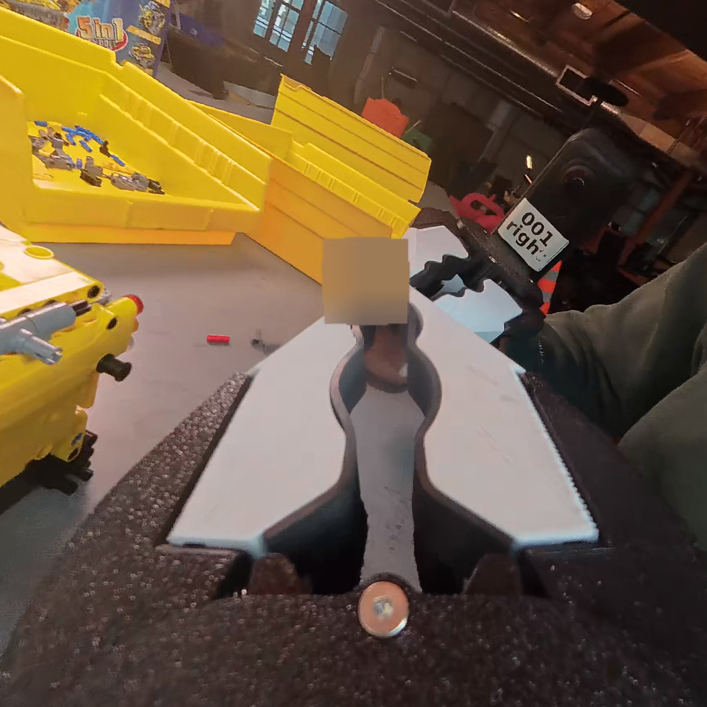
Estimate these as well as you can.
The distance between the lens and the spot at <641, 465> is 28.0 cm.
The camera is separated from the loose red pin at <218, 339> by 32.5 cm.
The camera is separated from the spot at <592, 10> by 432.8 cm.
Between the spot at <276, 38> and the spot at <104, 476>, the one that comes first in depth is the spot at <104, 476>.
